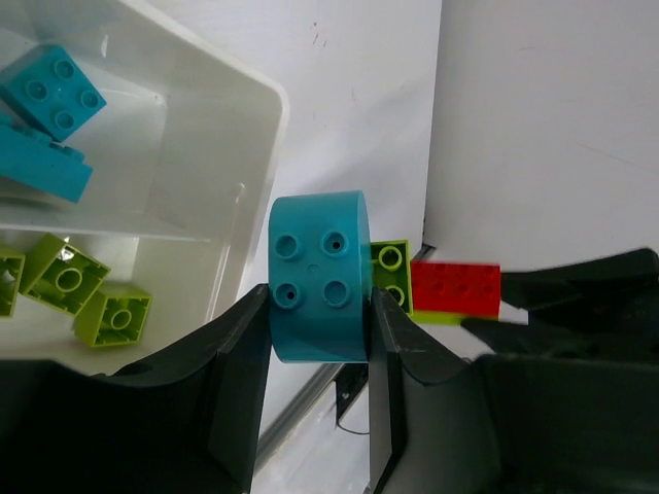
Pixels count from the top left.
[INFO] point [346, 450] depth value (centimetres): 75
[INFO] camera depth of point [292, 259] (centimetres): 14
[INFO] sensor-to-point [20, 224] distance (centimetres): 15
